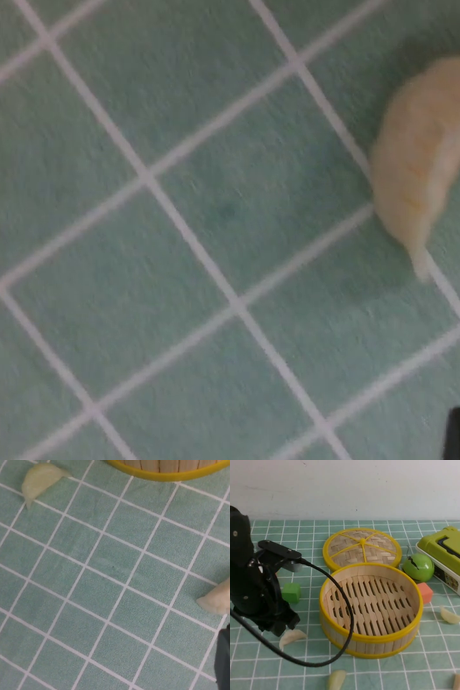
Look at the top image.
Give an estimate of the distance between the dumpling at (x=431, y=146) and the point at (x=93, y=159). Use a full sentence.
The direct distance between the dumpling at (x=431, y=146) and the point at (x=93, y=159) works out to 8.6 centimetres.
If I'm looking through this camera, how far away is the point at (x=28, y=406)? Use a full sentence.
The point at (x=28, y=406) sits 21.8 centimetres from the camera.
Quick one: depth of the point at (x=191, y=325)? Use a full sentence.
The z-distance from the camera to the point at (x=191, y=325) is 21.3 centimetres.
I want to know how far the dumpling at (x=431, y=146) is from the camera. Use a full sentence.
The camera is separated from the dumpling at (x=431, y=146) by 18.8 centimetres.
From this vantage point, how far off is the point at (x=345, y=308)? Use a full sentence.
The point at (x=345, y=308) is at a depth of 21.0 centimetres.
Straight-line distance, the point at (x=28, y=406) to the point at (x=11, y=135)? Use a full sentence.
As the crow flies, the point at (x=28, y=406) to the point at (x=11, y=135) is 7.2 centimetres.
